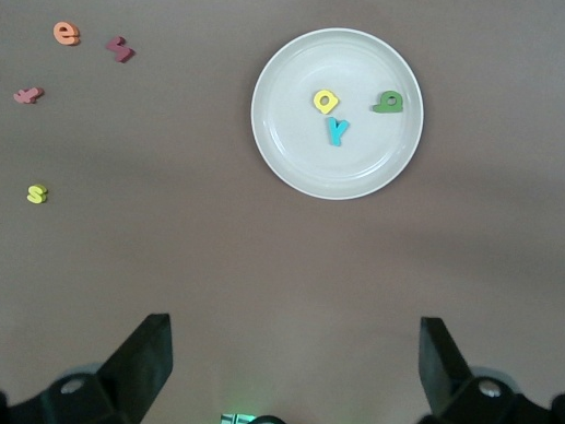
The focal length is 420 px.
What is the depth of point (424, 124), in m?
0.505
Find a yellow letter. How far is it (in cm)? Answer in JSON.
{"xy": [324, 102], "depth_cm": 50.3}
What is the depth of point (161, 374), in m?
0.141
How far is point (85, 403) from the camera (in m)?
0.096
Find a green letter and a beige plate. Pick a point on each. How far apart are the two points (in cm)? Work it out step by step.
Green letter: pixel (389, 102), depth: about 49.6 cm
Beige plate: pixel (275, 144), depth: about 51.5 cm
Offset in the image plane: about 14.4 cm
Depth offset = 51.5 - 49.6 = 1.9 cm
Total distance = sqrt(offset in the image plane^2 + depth offset^2) = sqrt(14.4^2 + 1.9^2) = 14.5 cm
